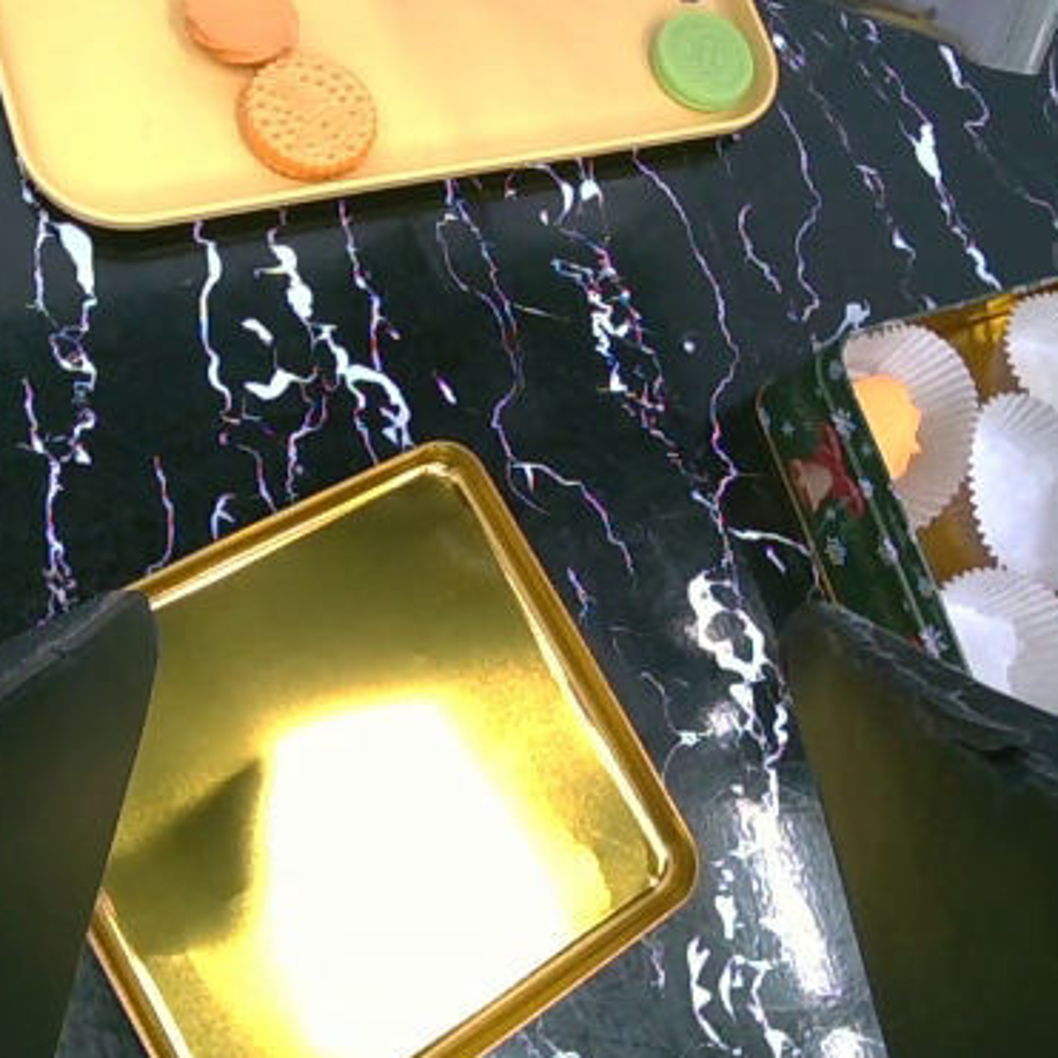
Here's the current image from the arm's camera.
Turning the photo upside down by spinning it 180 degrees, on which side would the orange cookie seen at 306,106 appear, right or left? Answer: right
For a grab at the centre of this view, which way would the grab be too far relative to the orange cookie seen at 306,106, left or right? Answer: right
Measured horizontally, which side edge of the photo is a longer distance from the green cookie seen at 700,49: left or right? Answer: left
